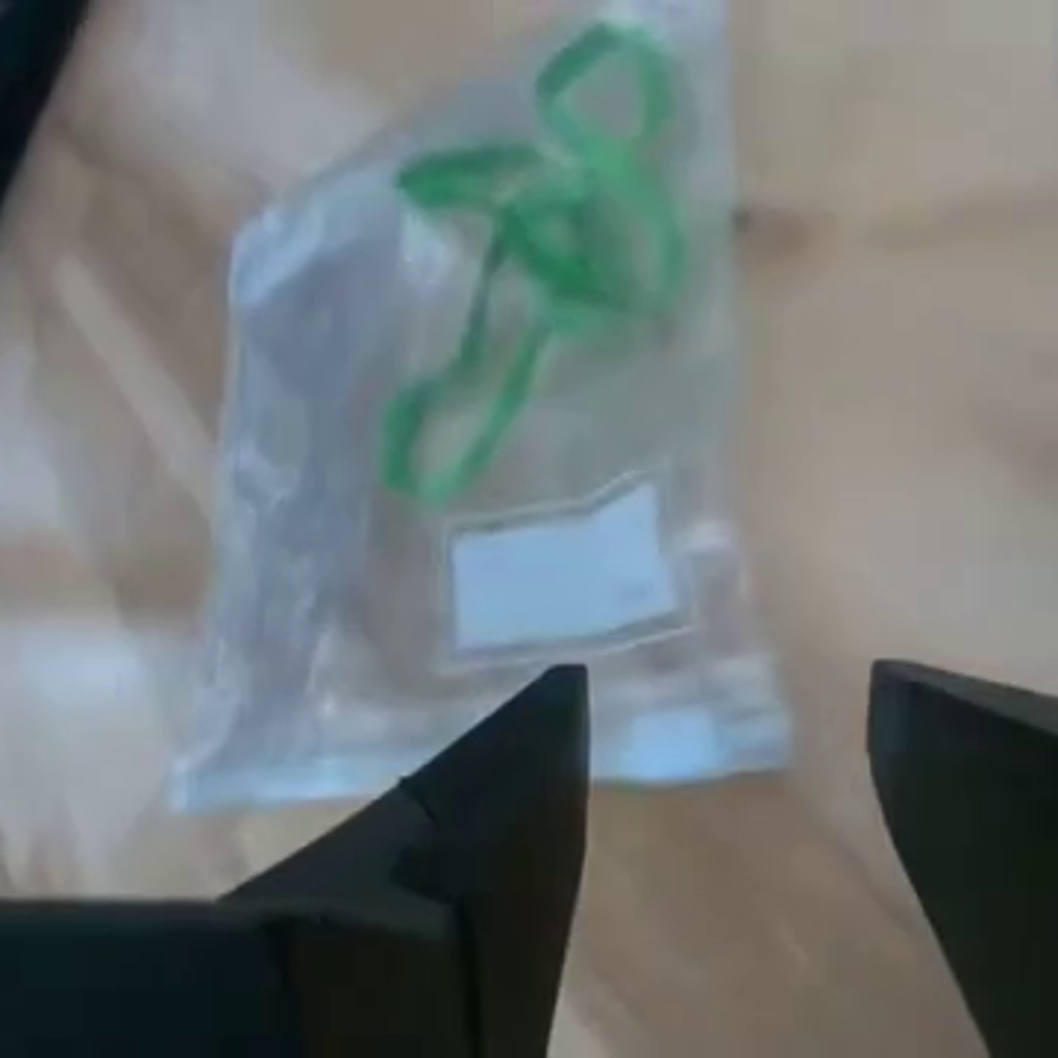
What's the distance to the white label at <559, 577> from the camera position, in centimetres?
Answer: 17.8
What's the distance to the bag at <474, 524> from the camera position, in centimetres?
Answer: 19.5
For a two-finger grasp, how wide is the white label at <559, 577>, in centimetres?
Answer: 2.4
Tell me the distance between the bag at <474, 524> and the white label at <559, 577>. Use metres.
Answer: 0.027
